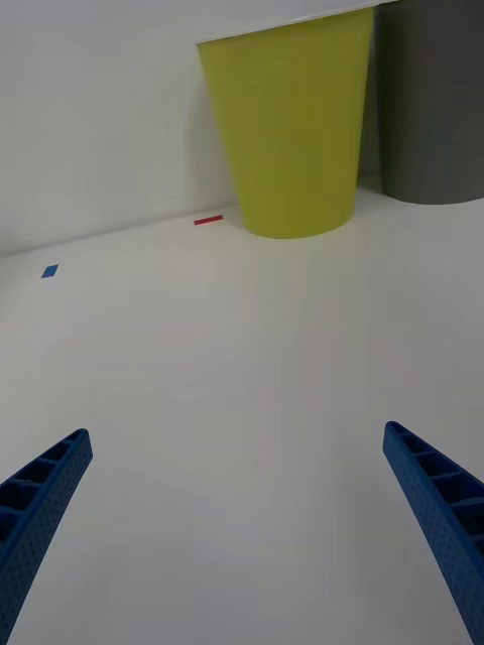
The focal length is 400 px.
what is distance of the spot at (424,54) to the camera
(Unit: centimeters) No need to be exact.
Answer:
43
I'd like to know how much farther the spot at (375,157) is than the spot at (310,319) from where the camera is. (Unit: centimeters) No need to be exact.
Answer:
25
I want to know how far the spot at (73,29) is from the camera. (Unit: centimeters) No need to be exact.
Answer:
50
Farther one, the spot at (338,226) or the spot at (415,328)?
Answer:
spot at (338,226)
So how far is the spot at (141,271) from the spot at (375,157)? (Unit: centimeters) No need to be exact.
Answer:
41
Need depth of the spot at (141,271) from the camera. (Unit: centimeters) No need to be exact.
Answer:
52
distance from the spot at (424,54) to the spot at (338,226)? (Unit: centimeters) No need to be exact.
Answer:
20
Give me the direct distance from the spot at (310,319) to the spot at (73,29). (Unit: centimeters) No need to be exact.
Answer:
48
